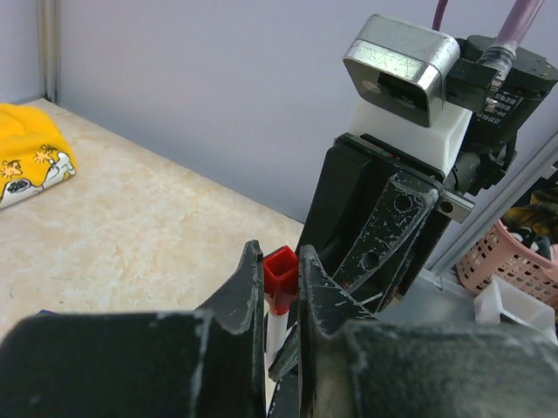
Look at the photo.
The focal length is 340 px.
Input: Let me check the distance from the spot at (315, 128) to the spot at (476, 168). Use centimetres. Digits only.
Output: 49.3
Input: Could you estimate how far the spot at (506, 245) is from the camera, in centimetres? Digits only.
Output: 71.5
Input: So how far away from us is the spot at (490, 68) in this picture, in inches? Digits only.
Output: 5.0
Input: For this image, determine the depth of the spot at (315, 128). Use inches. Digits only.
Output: 27.6
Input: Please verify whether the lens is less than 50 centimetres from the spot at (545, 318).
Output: nope
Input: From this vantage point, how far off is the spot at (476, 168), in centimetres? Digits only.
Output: 23.2
